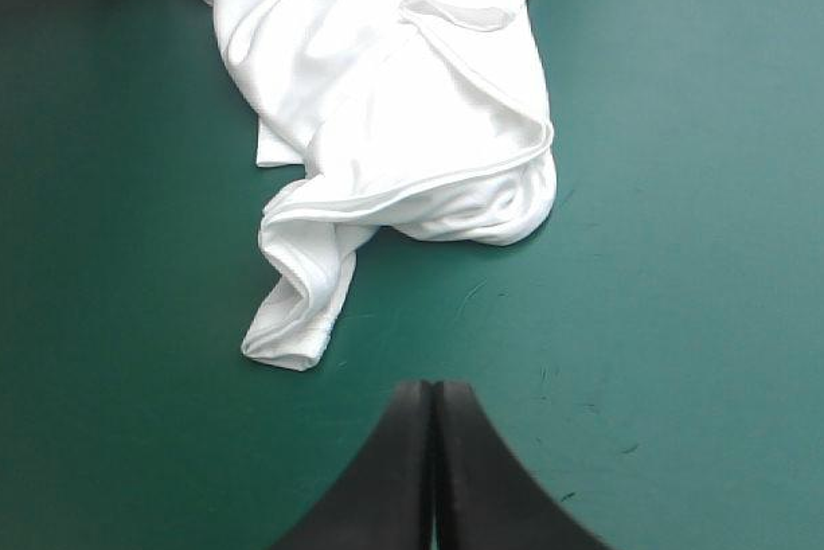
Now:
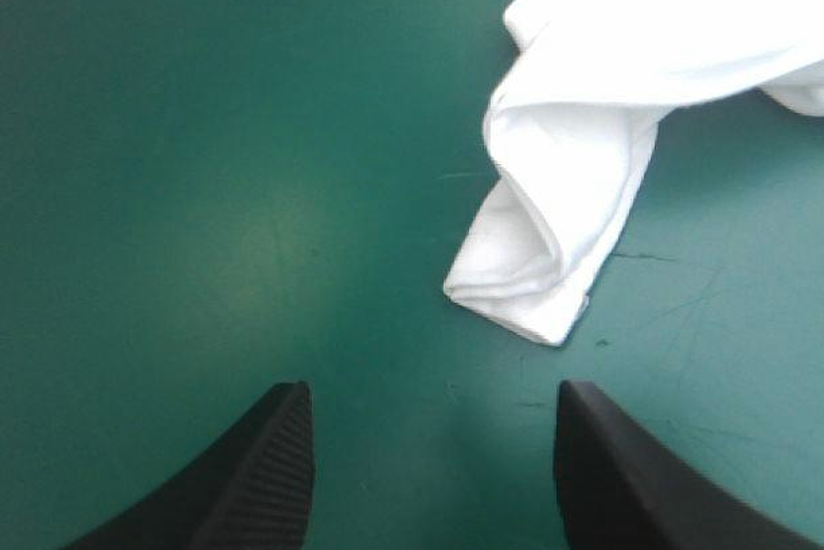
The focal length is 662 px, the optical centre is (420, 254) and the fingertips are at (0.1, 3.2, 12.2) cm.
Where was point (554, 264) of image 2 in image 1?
[305, 302]
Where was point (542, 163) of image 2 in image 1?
[291, 253]
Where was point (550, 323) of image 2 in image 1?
[309, 347]
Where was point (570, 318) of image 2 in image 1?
[321, 347]
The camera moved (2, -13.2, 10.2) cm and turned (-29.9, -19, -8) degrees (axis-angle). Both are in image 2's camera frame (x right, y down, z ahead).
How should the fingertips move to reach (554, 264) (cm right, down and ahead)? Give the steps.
Same point in image 1: (305, 302)
Lens distortion: small
Corrected for the turn = (305, 302) rotated by (29.9, 19, 8) degrees = (552, -70)
Disparity in y = -70 − 264 = -334 px
Pixels from centre = -70 − 254 = -324 px
Depth = (focal length × move down − pixels from centre × move ahead) ÷ disparity = (662 × (-13.2) − (-324) × 10.2) ÷ (-334) = (-8738.4 − (-3304.8)) ÷ (-334) = -5433.6 ÷ (-334) = 16.3 cm
Right of the camera = (x − centre x) × depth ÷ focal length = (554 − 420) × 16.3 ÷ 662 = 3.3 cm
Down from the camera = (y − centre y) × depth ÷ focal length = (264 − 254) × 16.3 ÷ 662 = 0.2 cm
Offset = (right, down, depth) − fingertips = (3.3, 0.2, 16.3) − (0.1, 3.2, 12.2) = (3.2, -3.0, 4.1) cm
If I closed now, would that point be between the fingertips? no
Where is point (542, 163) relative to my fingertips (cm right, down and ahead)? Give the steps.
Same point in image 1: (291, 253)
Lens distortion: small
Corrected for the turn = (291, 253) rotated by (29.9, 19, 8) degrees = (544, -134)
Disparity in y = -134 − 163 = -297 px
Pixels from centre = -134 − 254 = -388 px
Depth = (focal length × move down − pixels from centre × move ahead) ÷ disparity = (662 × (-13.2) − (-388) × 10.2) ÷ (-297) = (-8738.4 − (-3957.6)) ÷ (-297) = -4780.8 ÷ (-297) = 16.1 cm
Right of the camera = (x − centre x) × depth ÷ focal length = (542 − 420) × 16.1 ÷ 662 = 3.0 cm
Down from the camera = (y − centre y) × depth ÷ focal length = (163 − 254) × 16.1 ÷ 662 = -2.2 cm
Offset = (right, down, depth) − fingertips = (3.0, -2.2, 16.1) − (0.1, 3.2, 12.2) = (2.9, -5.4, 3.9) cm
If I closed now, would that point be between the fingertips? no
